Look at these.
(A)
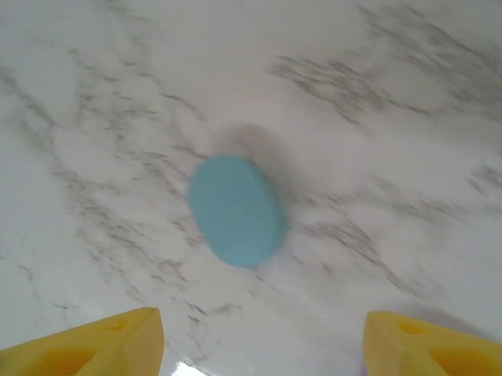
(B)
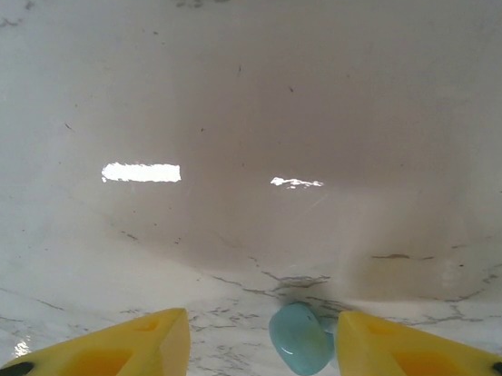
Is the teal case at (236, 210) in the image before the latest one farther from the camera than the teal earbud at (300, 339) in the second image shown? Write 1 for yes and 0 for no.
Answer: 1
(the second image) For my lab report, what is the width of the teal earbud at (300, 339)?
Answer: ~0.021 m
